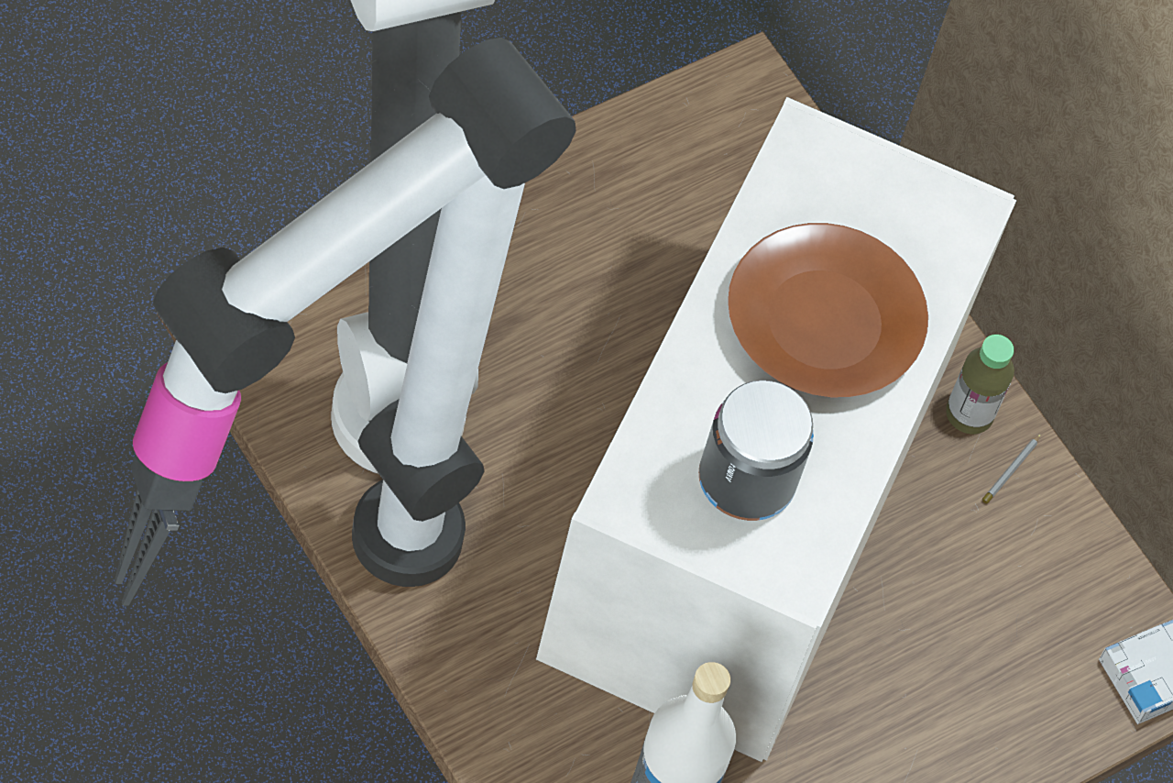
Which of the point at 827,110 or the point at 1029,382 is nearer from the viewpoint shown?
the point at 1029,382

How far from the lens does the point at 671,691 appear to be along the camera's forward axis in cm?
329.9

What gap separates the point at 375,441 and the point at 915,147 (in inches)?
45.03

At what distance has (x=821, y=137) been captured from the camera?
3.347 m

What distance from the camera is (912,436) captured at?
340.8cm

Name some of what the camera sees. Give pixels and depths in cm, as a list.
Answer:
- bottle (690,734): 309.1 cm
- plate (827,310): 325.0 cm

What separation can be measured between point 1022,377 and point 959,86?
0.370 metres

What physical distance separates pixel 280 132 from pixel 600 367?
3.244 ft

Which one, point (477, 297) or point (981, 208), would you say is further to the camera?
point (981, 208)

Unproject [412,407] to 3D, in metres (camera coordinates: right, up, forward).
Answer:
(-0.151, -0.014, 3.151)

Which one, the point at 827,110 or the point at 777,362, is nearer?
the point at 777,362

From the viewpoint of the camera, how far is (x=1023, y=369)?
4.176m

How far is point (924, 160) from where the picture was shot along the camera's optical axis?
3348mm

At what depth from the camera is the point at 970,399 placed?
3488 mm

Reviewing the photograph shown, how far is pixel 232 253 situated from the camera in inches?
114.85

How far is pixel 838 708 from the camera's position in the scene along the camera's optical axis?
3.373m

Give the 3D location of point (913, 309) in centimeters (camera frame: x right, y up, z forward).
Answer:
(29.3, 7.4, 324.5)

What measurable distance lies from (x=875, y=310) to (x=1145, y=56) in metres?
0.575
